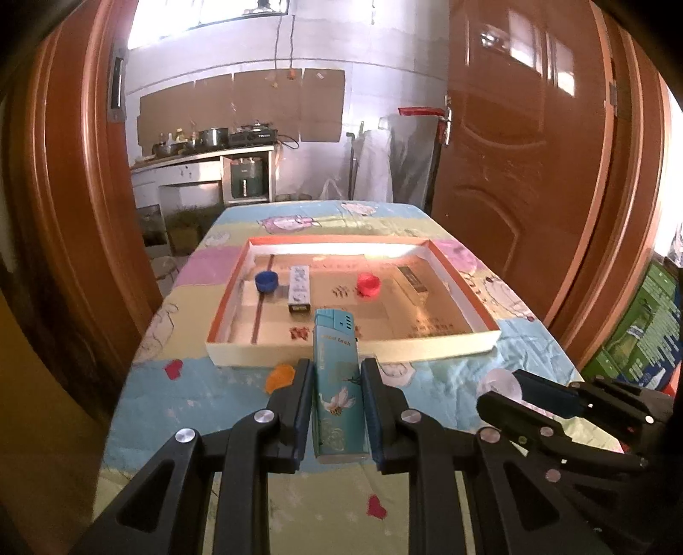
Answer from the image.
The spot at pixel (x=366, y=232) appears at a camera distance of 51 cm.
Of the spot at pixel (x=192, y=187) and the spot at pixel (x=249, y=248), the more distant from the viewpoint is the spot at pixel (x=192, y=187).
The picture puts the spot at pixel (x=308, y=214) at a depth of 58 cm.
